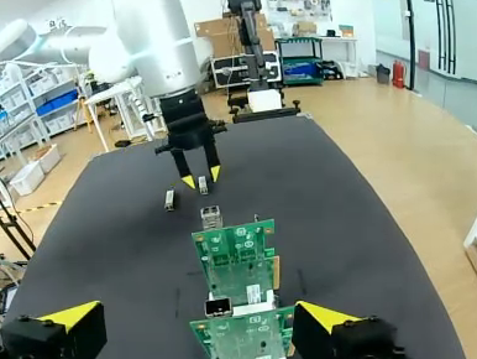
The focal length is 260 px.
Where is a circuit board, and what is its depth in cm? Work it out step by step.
Pixel: (237, 260)
Edge pixels: (204, 271), (275, 259)
Span in pixels = sqrt((275 - 204)^2 + (271 - 259)^2) = 72 px
Real span ≈ 6.4 cm
Distance = focal length * real span / span in pixels = 260 * 6.4 / 72 = 23.1 cm
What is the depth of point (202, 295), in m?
0.326
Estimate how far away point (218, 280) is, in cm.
23.8
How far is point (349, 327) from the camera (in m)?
0.069
